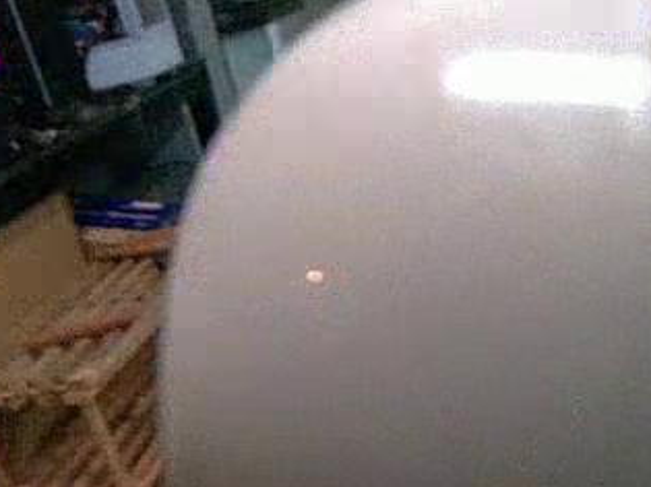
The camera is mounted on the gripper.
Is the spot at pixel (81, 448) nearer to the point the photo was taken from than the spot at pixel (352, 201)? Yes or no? no
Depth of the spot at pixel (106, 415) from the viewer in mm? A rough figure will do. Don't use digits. one thousand two hundred fifty-nine millimetres
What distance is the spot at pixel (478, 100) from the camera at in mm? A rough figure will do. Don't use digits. sixty-five millimetres
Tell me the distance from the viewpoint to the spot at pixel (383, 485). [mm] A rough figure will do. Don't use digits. sixty-six millimetres
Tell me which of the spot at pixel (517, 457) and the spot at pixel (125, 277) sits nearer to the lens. the spot at pixel (517, 457)
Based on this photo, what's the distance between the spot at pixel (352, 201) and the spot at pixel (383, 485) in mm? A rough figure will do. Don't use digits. twenty-three millimetres
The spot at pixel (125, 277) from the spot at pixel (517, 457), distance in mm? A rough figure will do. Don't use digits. one thousand three hundred thirty-one millimetres
